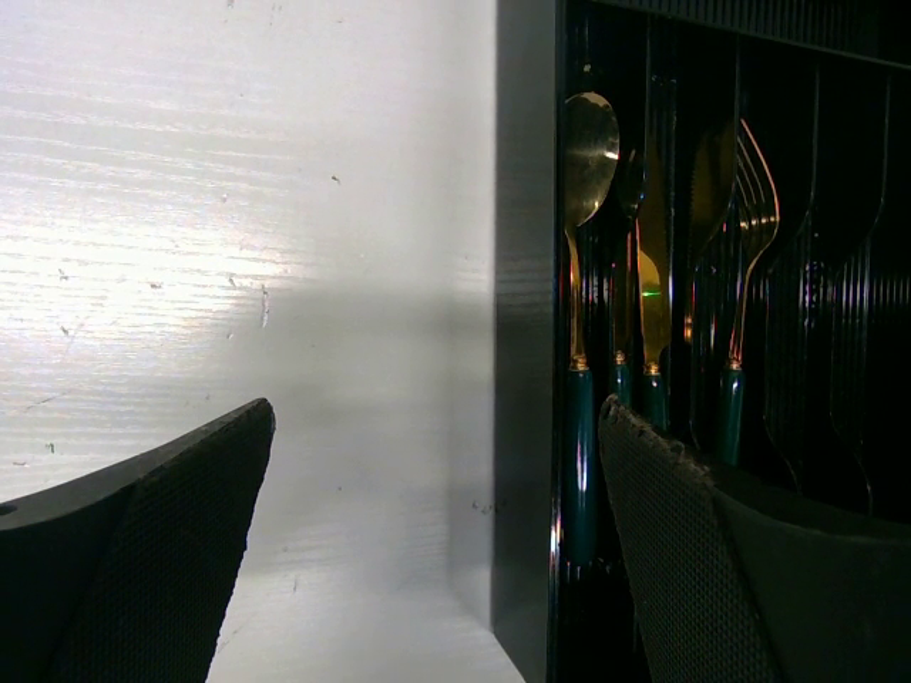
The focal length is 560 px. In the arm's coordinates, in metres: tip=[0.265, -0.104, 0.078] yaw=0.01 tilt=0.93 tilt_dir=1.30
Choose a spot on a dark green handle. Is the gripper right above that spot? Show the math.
Dark green handle: at (580, 456)
Where the gripper would land: (378, 389)
Gap right in the image ≈ 0.076 m
Gap up in the image ≈ -0.027 m
Image right, in the arm's axes = (cos(yaw), sin(yaw)) = (cos(0.01), sin(0.01)) = (1.000, 0.010)
Image up, in the arm's axes = (-sin(yaw), cos(yaw)) = (-0.010, 1.000)
Move = gap right × image right + gap up × image up = 0.076 × (1.000, 0.010) + (-0.027) × (-0.010, 1.000) = (0.076, -0.026) m
Goal = tip + move = (0.265, -0.104) + (0.076, -0.026) = (0.341, -0.130) m
Distance to move = √(0.076² + (-0.026)²) = 0.080 m
Lined up (within 0.02 m)? 0.080 ≥ 0.02, so no
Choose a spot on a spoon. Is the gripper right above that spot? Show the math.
Spoon: at (592, 134)
Where the gripper would land: (378, 389)
Gap right in the image ≈ 0.070 m
Gap up in the image ≈ 0.093 m
Image right, in the arm's axes = (cos(yaw), sin(yaw)) = (cos(0.01), sin(0.01)) = (1.000, 0.010)
Image up, in the arm's axes = (-sin(yaw), cos(yaw)) = (-0.010, 1.000)
Move = gap right × image right + gap up × image up = 0.070 × (1.000, 0.010) + 0.093 × (-0.010, 1.000) = (0.069, 0.094) m
Goal = tip + move = (0.265, -0.104) + (0.069, 0.094) = (0.334, -0.010) m
Distance to move = √(0.069² + 0.094²) = 0.117 m
Lined up (within 0.02 m)? 0.117 ≥ 0.02, so no
